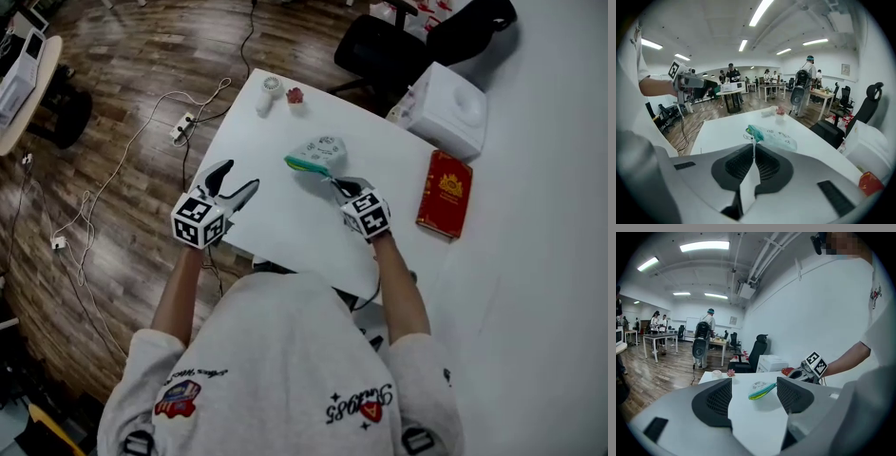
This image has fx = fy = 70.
I need to know: is pixel (749, 377) nearer the camera than pixel (805, 354) is?
Yes.
How far is pixel (764, 320) away from pixel (699, 314), in metres? Roughly is fine.
4.6 m.
which is nearer, pixel (789, 398) or pixel (739, 297)
Pixel (789, 398).
is pixel (764, 320) behind pixel (748, 349) depth-wise
No.
Depth estimate for pixel (699, 314), please. Measure in metres. Roughly is fine.
3.4 m.
